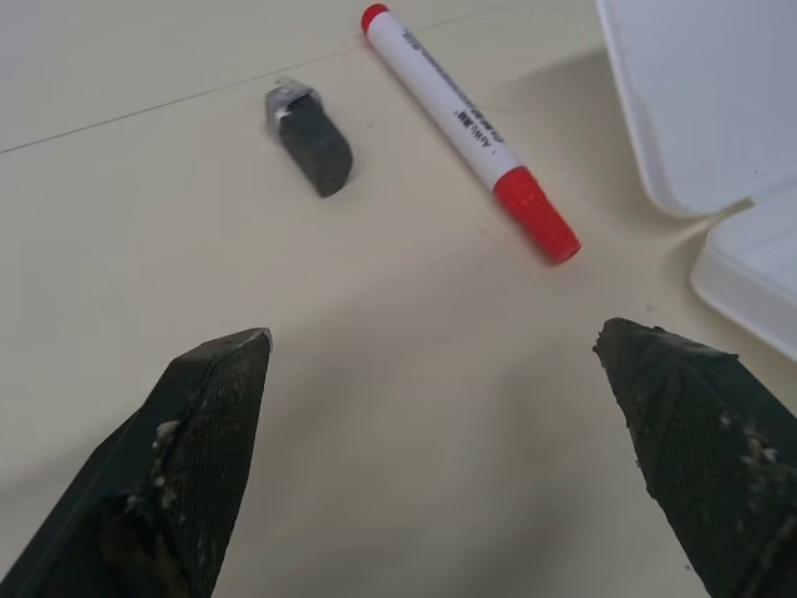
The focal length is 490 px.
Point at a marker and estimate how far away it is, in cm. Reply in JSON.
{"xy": [466, 127], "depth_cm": 16.8}
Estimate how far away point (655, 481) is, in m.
0.081
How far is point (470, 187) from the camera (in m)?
0.175
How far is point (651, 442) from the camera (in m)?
0.081
